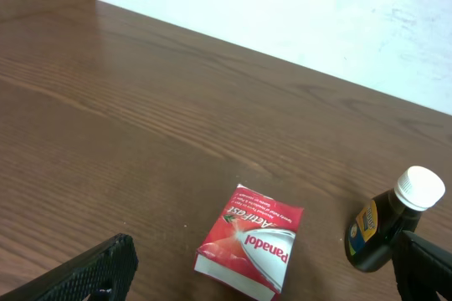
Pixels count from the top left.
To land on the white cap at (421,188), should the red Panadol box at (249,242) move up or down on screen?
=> up
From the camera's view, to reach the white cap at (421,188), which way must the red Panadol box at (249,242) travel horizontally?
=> right
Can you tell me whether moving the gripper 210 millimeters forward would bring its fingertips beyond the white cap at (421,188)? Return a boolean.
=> true
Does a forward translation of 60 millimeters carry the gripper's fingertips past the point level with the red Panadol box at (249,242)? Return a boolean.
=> false
